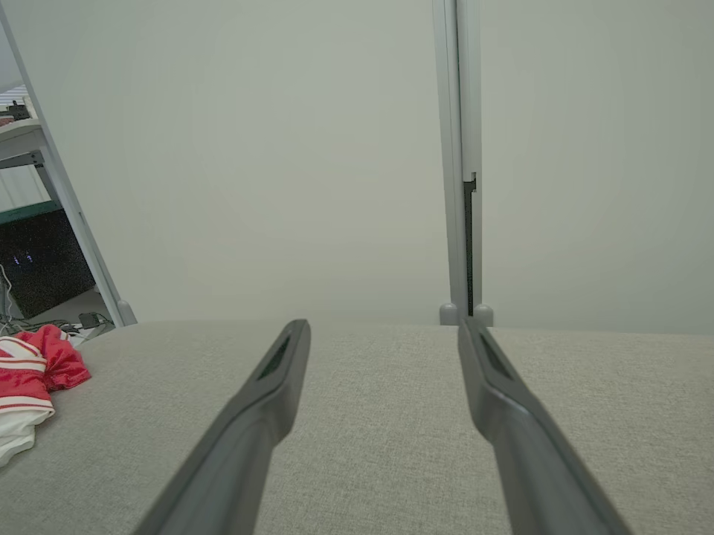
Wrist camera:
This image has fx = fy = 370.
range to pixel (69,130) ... 35.7 inches.
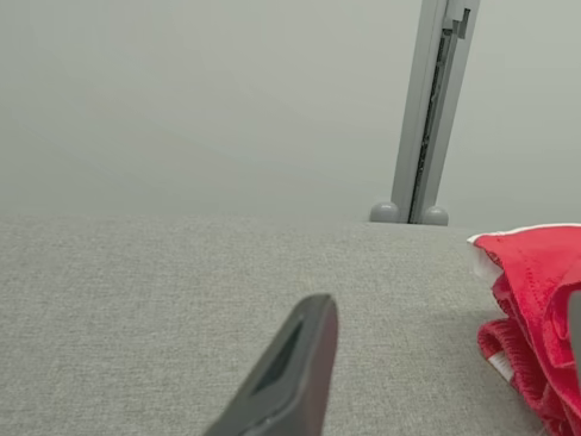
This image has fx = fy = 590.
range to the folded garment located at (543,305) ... 9.0 inches.
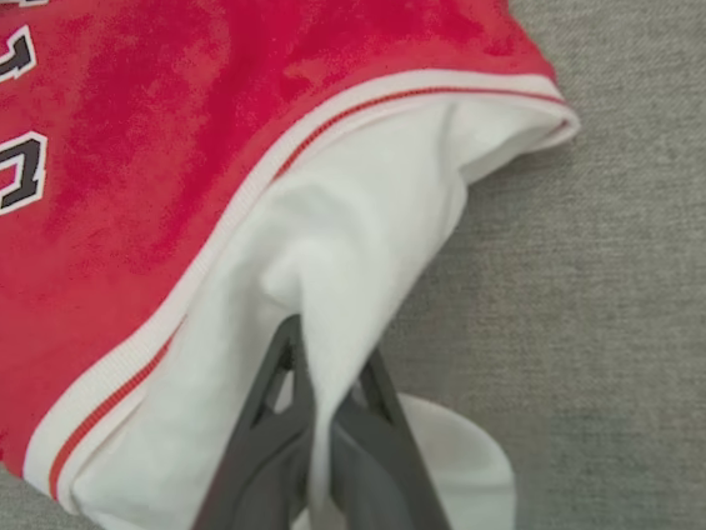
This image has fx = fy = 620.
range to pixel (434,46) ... 4.8 inches.
